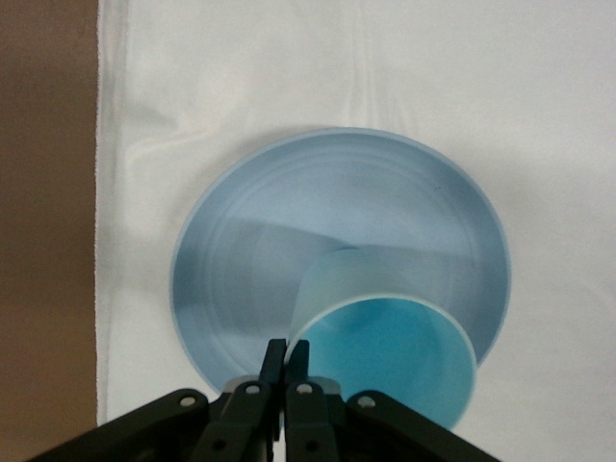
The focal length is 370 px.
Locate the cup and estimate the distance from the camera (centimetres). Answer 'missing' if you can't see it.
(385, 351), 20.3cm
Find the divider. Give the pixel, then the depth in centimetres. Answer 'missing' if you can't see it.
missing
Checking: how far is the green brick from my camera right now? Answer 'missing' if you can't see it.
missing
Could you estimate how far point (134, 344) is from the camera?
24.5cm
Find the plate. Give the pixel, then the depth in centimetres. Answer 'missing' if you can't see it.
(327, 213), 21.8cm
